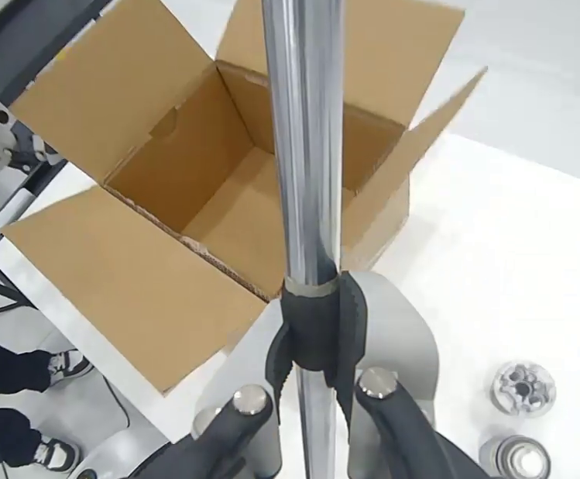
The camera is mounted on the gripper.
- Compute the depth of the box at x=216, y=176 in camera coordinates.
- about 63.9 centimeters
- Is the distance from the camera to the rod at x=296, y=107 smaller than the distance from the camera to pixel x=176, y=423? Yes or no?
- yes
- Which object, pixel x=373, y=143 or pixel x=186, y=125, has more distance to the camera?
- pixel x=186, y=125
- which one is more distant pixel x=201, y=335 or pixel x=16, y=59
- pixel x=16, y=59
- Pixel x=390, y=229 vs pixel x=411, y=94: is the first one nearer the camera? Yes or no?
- no
